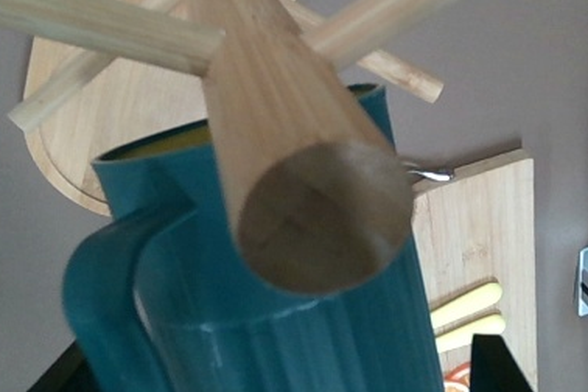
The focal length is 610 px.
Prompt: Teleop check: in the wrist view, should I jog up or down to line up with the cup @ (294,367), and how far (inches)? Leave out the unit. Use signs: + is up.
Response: +0.8

